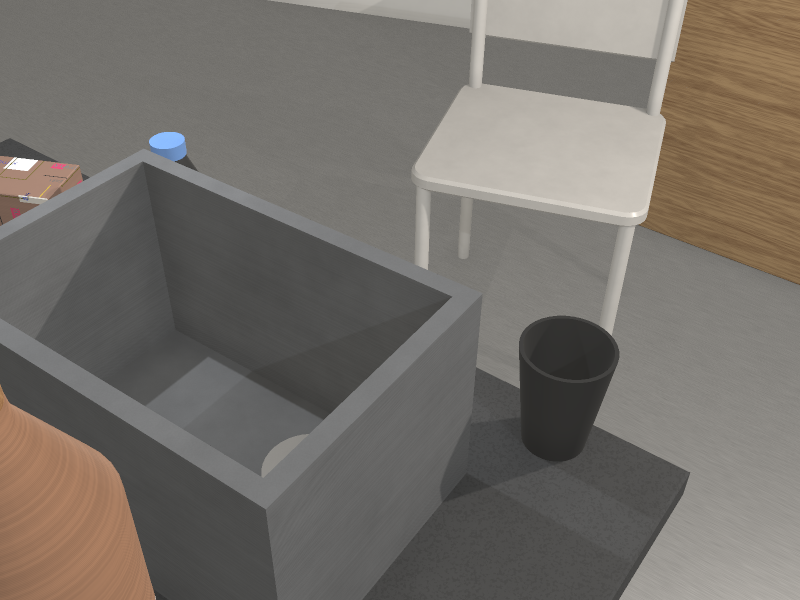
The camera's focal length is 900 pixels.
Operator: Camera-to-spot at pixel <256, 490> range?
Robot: Approximately 43.3 cm
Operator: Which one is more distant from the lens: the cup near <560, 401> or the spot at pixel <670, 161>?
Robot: The spot at pixel <670, 161>
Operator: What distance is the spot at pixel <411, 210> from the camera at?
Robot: Approximately 239.5 cm
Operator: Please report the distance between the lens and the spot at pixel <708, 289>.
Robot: Approximately 214.8 cm
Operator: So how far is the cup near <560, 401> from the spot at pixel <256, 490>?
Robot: Approximately 25.9 cm
